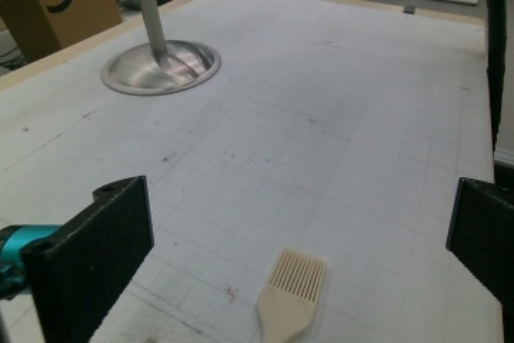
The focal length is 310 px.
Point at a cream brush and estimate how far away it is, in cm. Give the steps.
Location: (290, 293)
Edges: (262, 290), (316, 308)
Size in the image = sqrt((316 - 262)^2 + (308 - 290)^2) = 57 px
True size ≈ 3.3 cm
Distance = focal length * true size / size in the image = 310 * 3.3 / 57 = 17.9 cm
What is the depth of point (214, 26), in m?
0.495
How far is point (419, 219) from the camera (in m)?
0.228
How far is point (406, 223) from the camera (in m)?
0.225
